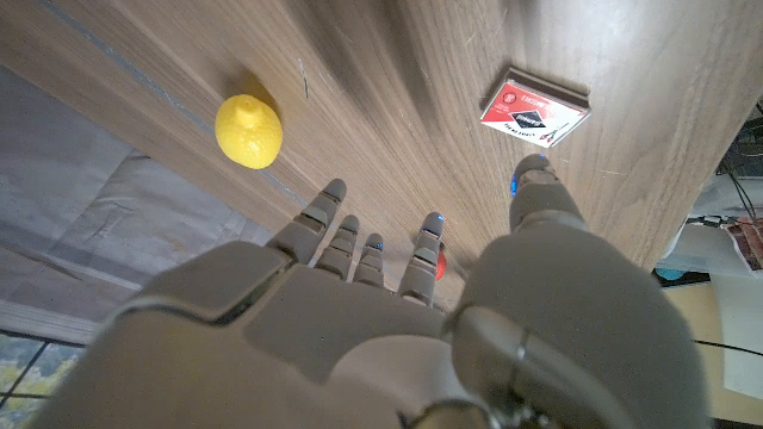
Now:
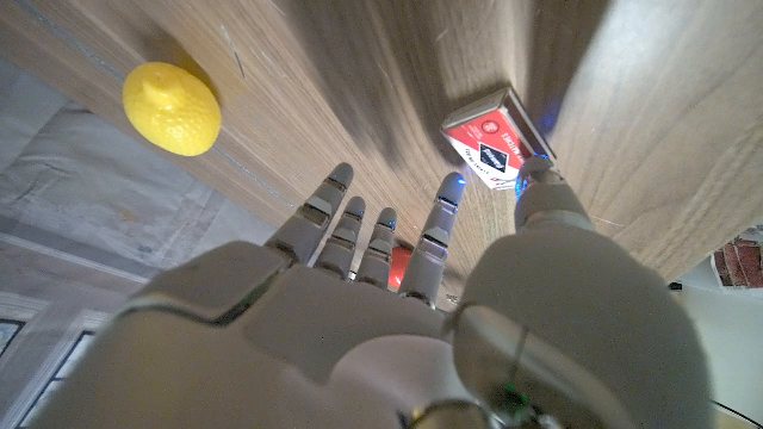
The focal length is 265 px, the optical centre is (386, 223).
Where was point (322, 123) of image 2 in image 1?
[368, 127]
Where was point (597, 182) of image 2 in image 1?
[598, 136]
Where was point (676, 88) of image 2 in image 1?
[640, 49]
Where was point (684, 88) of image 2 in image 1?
[646, 48]
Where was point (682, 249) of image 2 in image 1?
[679, 187]
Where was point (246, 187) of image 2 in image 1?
[282, 209]
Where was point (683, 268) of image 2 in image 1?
[685, 207]
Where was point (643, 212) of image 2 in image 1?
[639, 157]
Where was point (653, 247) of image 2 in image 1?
[655, 190]
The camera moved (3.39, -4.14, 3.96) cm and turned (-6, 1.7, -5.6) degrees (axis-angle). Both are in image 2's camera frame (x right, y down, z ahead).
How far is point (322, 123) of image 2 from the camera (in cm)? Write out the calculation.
Match in image 1: (368, 127)
Lens distortion: small
Without the rotation = (368, 127) rotated by (6, -1.7, 5.6) degrees = (370, 92)
Parallax in x = 370 − 322 = 48 px
Pixels from centre = 370 − 386 = -16 px
Depth = (focal length × move right − pixels from centre × move ahead) ÷ parallax = (265 × 3.39 − (-16) × 3.96) ÷ 48 = (898.35 − (-63.36)) ÷ 48 = 961.71 ÷ 48 = 20.0 cm
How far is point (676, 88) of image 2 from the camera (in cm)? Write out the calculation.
Match in image 1: (640, 49)
Lens distortion: small, but non-square pixels can throw off triangulation
Estimated depth ≈ 9.6 cm
